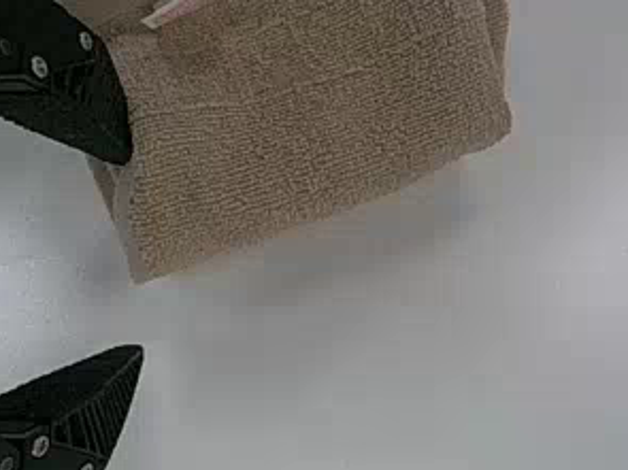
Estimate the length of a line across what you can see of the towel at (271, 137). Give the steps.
True size ≈ 15.5 cm
Opposite edges: (135, 140), (508, 132)
Apparent size = √((508 - 135)² + (140 - 132)²) = 373 px
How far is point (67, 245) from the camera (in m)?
0.207
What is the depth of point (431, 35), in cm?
20.2
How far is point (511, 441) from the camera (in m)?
0.234
